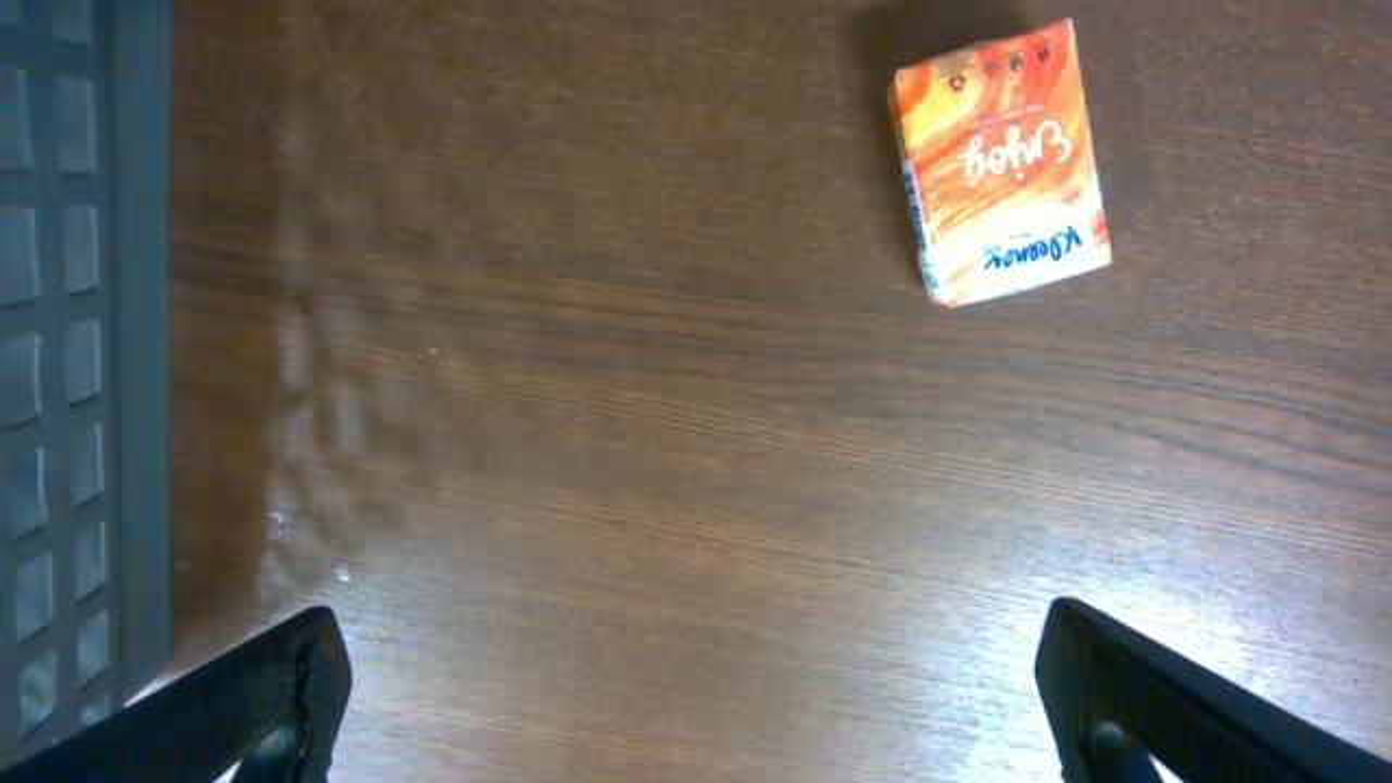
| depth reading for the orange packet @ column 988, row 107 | 0.211 m |
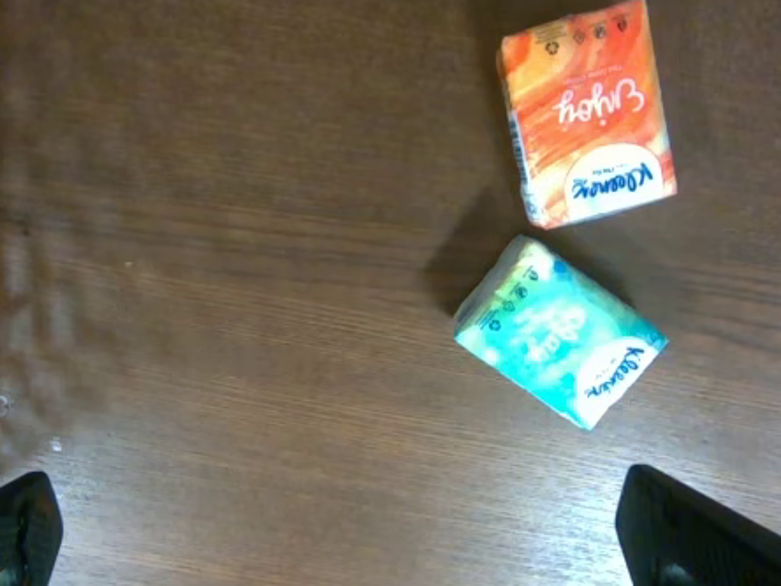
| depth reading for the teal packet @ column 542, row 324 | 0.235 m |
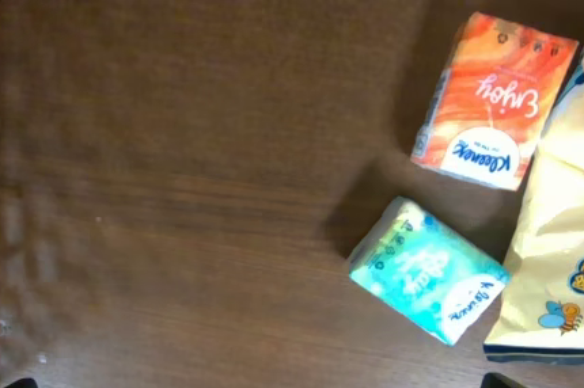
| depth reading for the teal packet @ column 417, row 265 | 0.237 m |
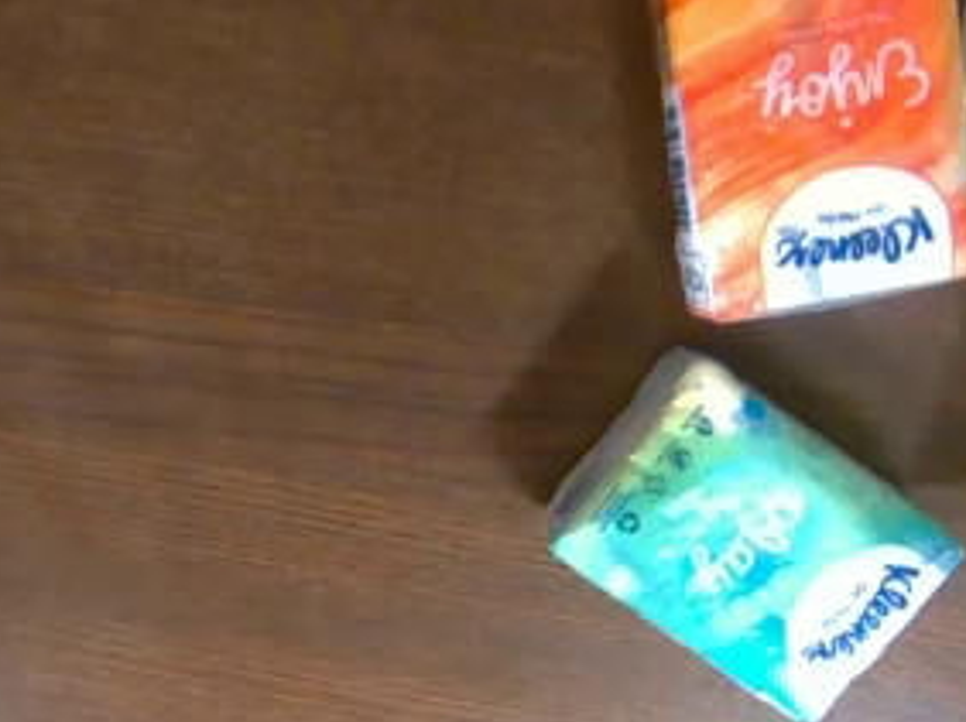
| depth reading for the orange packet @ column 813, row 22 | 0.210 m |
